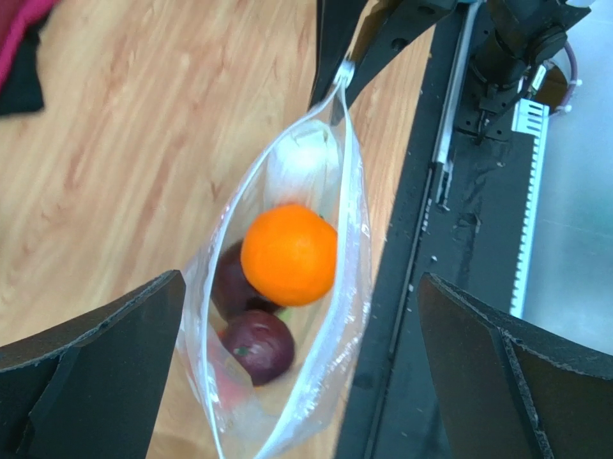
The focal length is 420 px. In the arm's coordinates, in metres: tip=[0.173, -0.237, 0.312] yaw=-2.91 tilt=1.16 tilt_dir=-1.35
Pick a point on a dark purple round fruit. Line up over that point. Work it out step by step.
Dark purple round fruit: pixel (258, 340)
Going straight down, the gripper lands at: (293, 332)
Offset right in the image ≈ -0.026 m
Offset up in the image ≈ -0.013 m
Image right, in the arm's axes = (cos(yaw), sin(yaw)) = (cos(-2.91), sin(-2.91)) = (-0.973, -0.230)
Image up, in the arm's axes = (-sin(yaw), cos(yaw)) = (0.230, -0.973)
Move = offset right × image right + offset up × image up = -0.026 × (-0.973, -0.230) + (-0.013) × (0.230, -0.973) = (0.022, 0.019) m
Target = tip + move = (0.173, -0.237) + (0.022, 0.019) = (0.195, -0.218) m
Length of the move = √(0.022² + 0.019²) = 0.029 m
Lined up before moving (within 0.02 m)? 0.029 ≥ 0.02, so no
